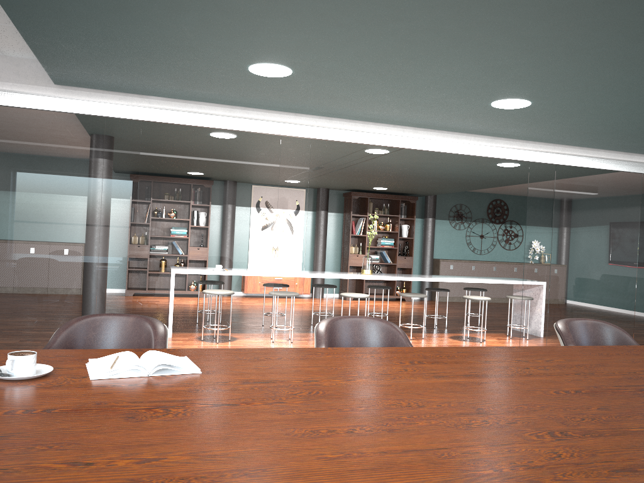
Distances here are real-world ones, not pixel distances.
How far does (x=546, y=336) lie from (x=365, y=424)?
4.36m

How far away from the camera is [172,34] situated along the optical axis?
2671 millimetres

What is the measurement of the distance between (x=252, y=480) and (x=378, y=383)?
69 centimetres

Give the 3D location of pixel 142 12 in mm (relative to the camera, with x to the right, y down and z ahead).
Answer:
(-777, -991, 2412)

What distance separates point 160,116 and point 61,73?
29.2 inches

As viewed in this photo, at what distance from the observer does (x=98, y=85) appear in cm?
371

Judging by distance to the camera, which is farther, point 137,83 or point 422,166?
point 422,166

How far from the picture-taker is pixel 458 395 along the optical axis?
144cm

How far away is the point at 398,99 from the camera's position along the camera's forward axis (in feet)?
12.0

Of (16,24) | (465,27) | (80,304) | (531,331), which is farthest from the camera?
(531,331)

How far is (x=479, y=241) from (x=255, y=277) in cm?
815

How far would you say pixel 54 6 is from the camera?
240 cm

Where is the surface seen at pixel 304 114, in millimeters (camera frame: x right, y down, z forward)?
(-132, -974, 4263)

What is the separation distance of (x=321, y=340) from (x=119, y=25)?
5.63 ft

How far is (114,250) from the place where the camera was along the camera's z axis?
397 cm

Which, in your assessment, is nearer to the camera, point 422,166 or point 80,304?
point 80,304

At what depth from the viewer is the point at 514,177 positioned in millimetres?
7347

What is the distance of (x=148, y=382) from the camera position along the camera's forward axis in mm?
1419

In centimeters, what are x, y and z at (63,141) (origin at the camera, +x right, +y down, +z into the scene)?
(-179, -69, 386)

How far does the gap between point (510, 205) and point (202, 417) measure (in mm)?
11399

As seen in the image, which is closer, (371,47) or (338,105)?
(371,47)

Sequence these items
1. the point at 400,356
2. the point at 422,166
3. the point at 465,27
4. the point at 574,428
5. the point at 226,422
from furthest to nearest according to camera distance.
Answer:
the point at 422,166, the point at 465,27, the point at 400,356, the point at 574,428, the point at 226,422

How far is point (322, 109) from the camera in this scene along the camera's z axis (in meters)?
4.04
